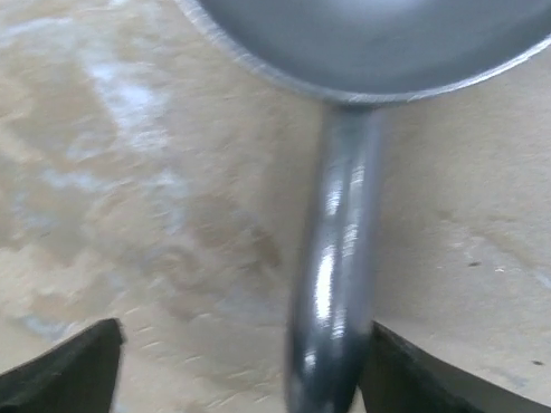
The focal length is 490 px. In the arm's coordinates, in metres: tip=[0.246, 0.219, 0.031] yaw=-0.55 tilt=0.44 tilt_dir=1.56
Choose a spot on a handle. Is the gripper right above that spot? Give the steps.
Handle: at (331, 303)
Going straight down, the gripper lands at: (250, 320)
Gap right in the image ≈ 0.027 m
Gap up in the image ≈ 0.030 m
Image right, in the arm's axes = (cos(yaw), sin(yaw)) = (cos(-0.55), sin(-0.55)) = (0.853, -0.523)
Image up, in the arm's axes = (-sin(yaw), cos(yaw)) = (0.523, 0.853)
Move = gap right × image right + gap up × image up = 0.027 × (0.853, -0.523) + 0.030 × (0.523, 0.853) = (0.039, 0.011) m
Target = tip + move = (0.246, 0.219) + (0.039, 0.011) = (0.285, 0.230) m
Distance to move = √(0.039² + 0.011²) = 0.041 m
Lined up (within 0.02 m)? 0.041 ≥ 0.02, so no
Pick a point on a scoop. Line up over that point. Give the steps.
Scoop: at (368, 53)
Going straight down, the gripper lands at: (250, 320)
Gap right in the image ≈ 0.030 m
Gap up in the image ≈ 0.085 m
Image right, in the arm's axes = (cos(yaw), sin(yaw)) = (cos(-0.55), sin(-0.55)) = (0.853, -0.523)
Image up, in the arm's axes = (-sin(yaw), cos(yaw)) = (0.523, 0.853)
Move = gap right × image right + gap up × image up = 0.030 × (0.853, -0.523) + 0.085 × (0.523, 0.853) = (0.070, 0.057) m
Target = tip + move = (0.246, 0.219) + (0.070, 0.057) = (0.316, 0.276) m
Distance to move = √(0.070² + 0.057²) = 0.090 m
Already lined up (within 0.02 m)? 0.090 ≥ 0.02, so no
